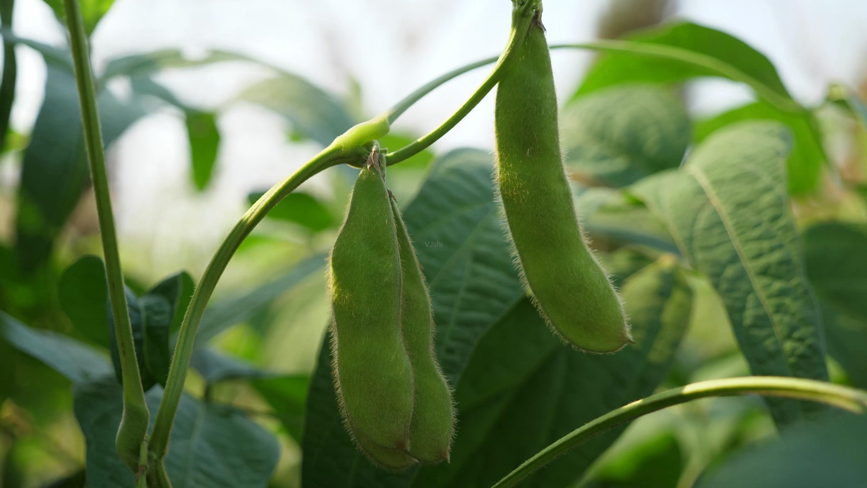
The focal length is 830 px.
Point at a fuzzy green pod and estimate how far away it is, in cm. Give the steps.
Position in the image: (549, 206)
Opposite edges: (536, 10), (585, 349)
Apparent span = √((585 − 536)² + (349 − 10)²) = 343 px
True span ≈ 5.2 cm
Depth = focal length × true span / apparent span = 830 × 5.2 / 343 = 12.6 cm
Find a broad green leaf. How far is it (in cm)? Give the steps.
Position in the image: (746, 249)
Opposite edges: (709, 137), (805, 408)
Apparent span = √((805 − 709)² + (408 − 137)²) = 288 px
True span ≈ 5.9 cm
Depth = focal length × true span / apparent span = 830 × 5.9 / 288 = 17.0 cm
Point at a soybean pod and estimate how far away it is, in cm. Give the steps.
Position in the image: (370, 321)
Opposite edges: (373, 152), (378, 462)
Apparent span = √((378 − 373)² + (462 − 152)²) = 310 px
True span ≈ 4.4 cm
Depth = focal length × true span / apparent span = 830 × 4.4 / 310 = 11.8 cm
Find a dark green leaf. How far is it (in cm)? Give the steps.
Position in the image: (455, 298)
Opposite edges: (328, 485), (489, 155)
Apparent span = √((489 − 328)² + (485 − 155)²) = 367 px
True span ≈ 7.4 cm
Depth = focal length × true span / apparent span = 830 × 7.4 / 367 = 16.7 cm
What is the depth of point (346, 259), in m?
0.119
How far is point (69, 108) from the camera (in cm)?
21.1
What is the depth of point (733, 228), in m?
0.172
